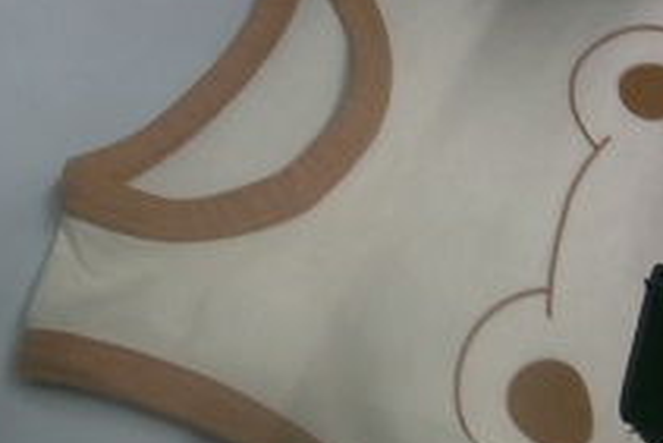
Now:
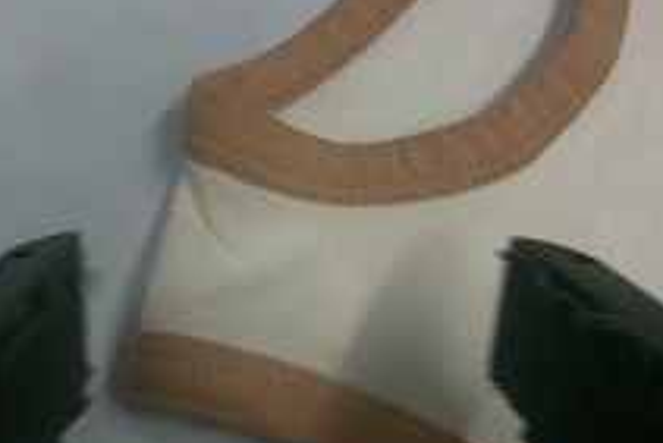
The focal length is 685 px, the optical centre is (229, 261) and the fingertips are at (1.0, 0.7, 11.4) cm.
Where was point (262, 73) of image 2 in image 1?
[121, 153]
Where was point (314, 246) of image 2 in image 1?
[153, 270]
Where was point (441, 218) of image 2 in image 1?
[244, 248]
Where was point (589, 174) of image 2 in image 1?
[352, 214]
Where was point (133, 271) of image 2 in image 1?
[24, 290]
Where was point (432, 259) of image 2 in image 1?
[236, 277]
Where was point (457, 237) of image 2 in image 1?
[255, 261]
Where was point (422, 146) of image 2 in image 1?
[231, 199]
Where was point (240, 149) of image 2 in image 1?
[100, 206]
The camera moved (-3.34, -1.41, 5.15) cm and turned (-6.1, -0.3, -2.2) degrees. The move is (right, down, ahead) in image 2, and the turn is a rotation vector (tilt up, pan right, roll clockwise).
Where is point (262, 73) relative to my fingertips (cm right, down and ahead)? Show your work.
Same point in image 1: (121, 153)
Lens distortion: small
Corrected for the turn = (121, 153) rotated by (6.1, 0.3, 2.2) degrees = (128, 73)
Shift in x = 128 − 262 = -134 px
Pixels from centre = 128 − 229 = -101 px
Depth = (focal length × move right − pixels from centre × move ahead) ÷ shift = (685 × (-3.34) − (-101) × 5.15) ÷ (-134) = (-2287.9 − (-520.15)) ÷ (-134) = -1767.75 ÷ (-134) = 13.2 cm
Right of the camera = (x − centre x) × depth ÷ focal length = (262 − 229) × 13.2 ÷ 685 = 0.6 cm
Down from the camera = (y − centre y) × depth ÷ focal length = (73 − 261) × 13.2 ÷ 685 = -3.6 cm
From the fingertips = (right, down, depth) − fingertips = (0.6, -3.6, 13.2) − (1.0, 0.7, 11.4) = (-0.4, -4.3, 1.8) cm
Between the fingers? no
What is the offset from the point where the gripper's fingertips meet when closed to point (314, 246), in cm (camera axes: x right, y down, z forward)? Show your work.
Same point in image 1: (153, 270)
Lens distortion: small
Corrected for the turn = (153, 270) rotated by (6.1, 0.3, 2.2) degrees = (157, 194)
Shift in x = 157 − 314 = -157 px
Pixels from centre = 157 − 229 = -72 px
Depth = (focal length × move right − pixels from centre × move ahead) ÷ shift = (685 × (-3.34) − (-72) × 5.15) ÷ (-157) = (-2287.9 − (-370.8)) ÷ (-157) = -1917.1 ÷ (-157) = 12.2 cm
Right of the camera = (x − centre x) × depth ÷ focal length = (314 − 229) × 12.2 ÷ 685 = 1.5 cm
Down from the camera = (y − centre y) × depth ÷ focal length = (246 − 261) × 12.2 ÷ 685 = -0.3 cm
From the fingertips = (right, down, depth) − fingertips = (1.5, -0.3, 12.2) − (1.0, 0.7, 11.4) = (0.5, -1.0, 0.8) cm
Between the fingers? maybe
